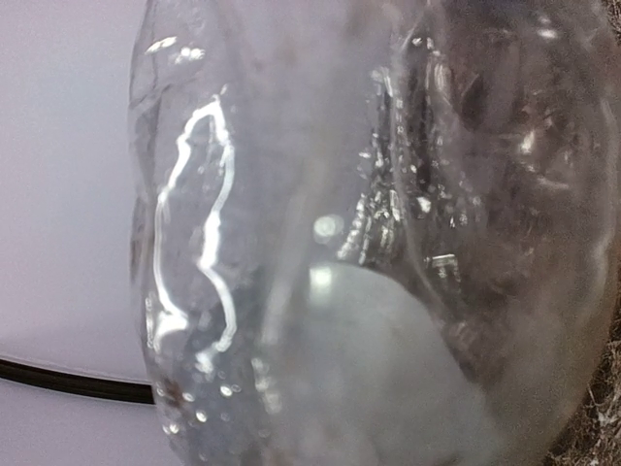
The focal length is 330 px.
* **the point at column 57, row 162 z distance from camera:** 47 centimetres
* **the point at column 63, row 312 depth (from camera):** 50 centimetres
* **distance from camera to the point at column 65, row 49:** 44 centimetres
